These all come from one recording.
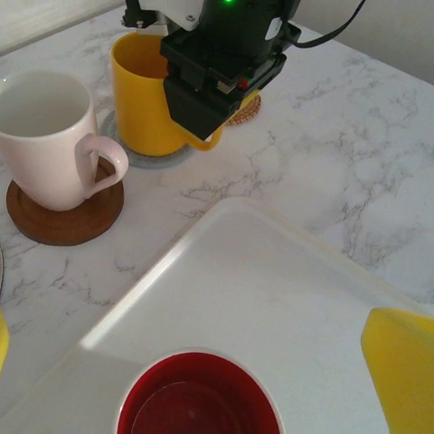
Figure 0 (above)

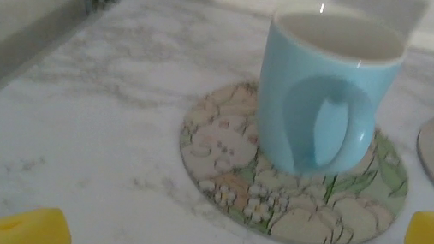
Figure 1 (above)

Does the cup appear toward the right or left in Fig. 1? right
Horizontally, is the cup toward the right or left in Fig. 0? left
